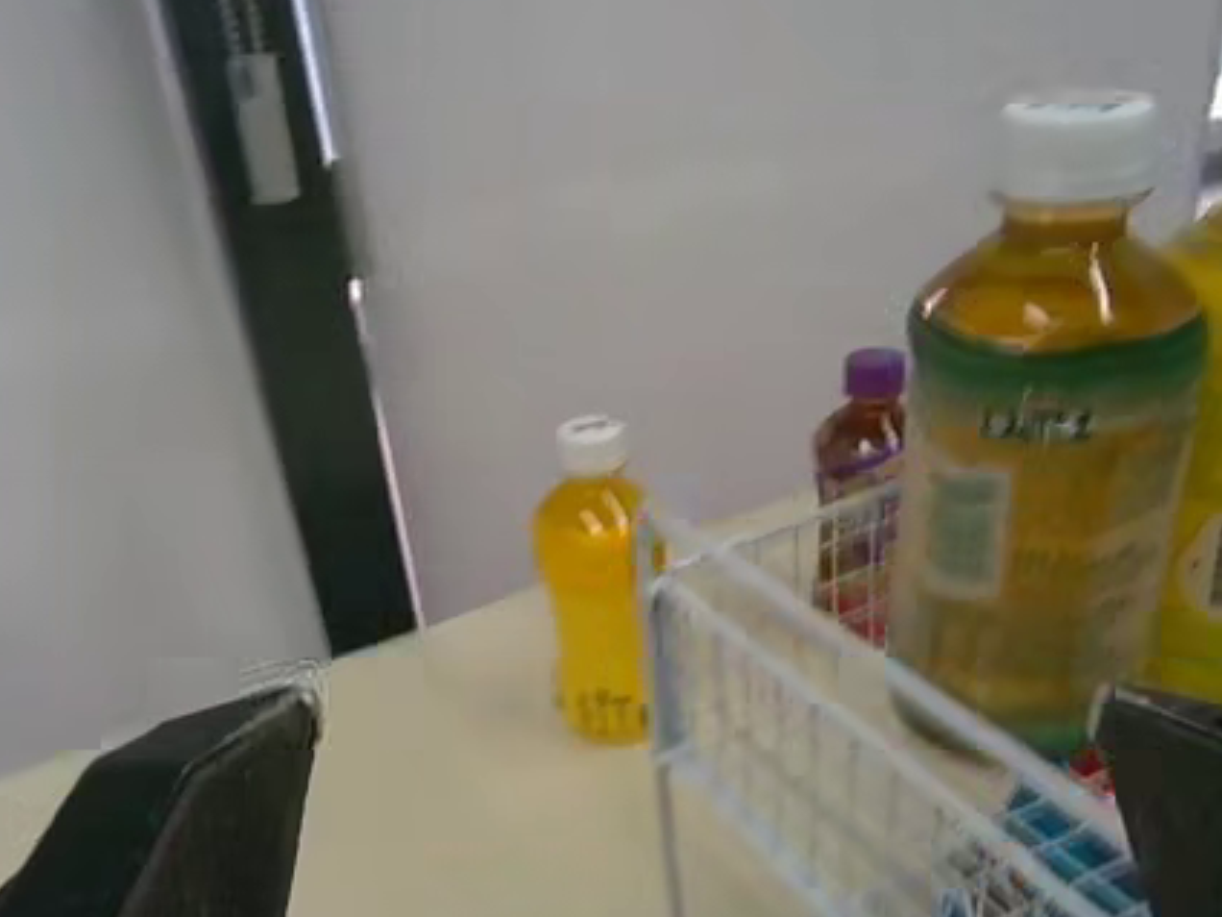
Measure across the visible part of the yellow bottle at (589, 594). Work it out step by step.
True size: about 15.8 cm
Opposite edges: (585, 416), (593, 739)
Size in the image = sqrt((593 - 585)^2 + (739 - 416)^2) = 323 px
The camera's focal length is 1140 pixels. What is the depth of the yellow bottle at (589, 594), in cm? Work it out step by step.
Depth = focal length * true size / size in the image = 1140 * 15.8 / 323 = 55.8 cm
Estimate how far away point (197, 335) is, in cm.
66.5
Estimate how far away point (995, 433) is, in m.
0.229
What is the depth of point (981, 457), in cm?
23.3
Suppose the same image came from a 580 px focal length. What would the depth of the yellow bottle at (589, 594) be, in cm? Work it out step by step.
Depth = focal length * true size / size in the image = 580 * 15.8 / 323 = 28.4 cm
